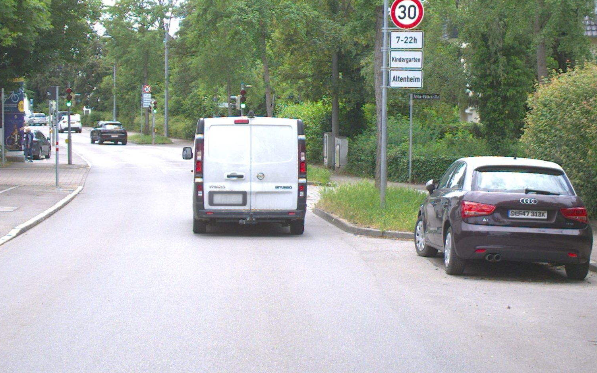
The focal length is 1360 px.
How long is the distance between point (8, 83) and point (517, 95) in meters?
21.8

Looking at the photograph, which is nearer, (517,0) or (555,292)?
(555,292)

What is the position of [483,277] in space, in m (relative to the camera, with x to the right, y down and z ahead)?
(2.18, 1.07, 16.06)

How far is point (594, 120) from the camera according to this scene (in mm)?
23079

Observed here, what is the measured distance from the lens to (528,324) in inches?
459

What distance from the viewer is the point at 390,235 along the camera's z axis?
2196 cm

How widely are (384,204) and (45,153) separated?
38.6m

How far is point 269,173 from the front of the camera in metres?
21.3

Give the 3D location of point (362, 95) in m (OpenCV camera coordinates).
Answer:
(2.46, -3.47, 52.25)

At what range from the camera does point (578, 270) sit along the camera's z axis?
639 inches

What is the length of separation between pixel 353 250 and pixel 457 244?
313 cm

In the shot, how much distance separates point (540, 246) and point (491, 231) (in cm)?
58

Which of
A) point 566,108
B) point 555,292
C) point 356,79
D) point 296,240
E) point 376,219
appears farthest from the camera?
point 356,79

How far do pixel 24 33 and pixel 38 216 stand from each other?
18917mm

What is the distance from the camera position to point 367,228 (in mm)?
22799

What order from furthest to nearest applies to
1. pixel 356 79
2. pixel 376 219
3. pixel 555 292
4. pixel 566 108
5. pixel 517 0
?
pixel 356 79 → pixel 517 0 → pixel 566 108 → pixel 376 219 → pixel 555 292

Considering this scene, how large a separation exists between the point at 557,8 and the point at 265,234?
43.6ft

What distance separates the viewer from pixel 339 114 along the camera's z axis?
5743 cm

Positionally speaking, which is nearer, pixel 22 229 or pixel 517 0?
pixel 22 229

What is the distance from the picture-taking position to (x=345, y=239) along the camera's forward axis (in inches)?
851

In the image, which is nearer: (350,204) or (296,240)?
(296,240)

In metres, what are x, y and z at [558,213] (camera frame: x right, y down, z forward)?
(2.96, 0.31, 15.55)

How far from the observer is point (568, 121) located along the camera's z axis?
24740mm
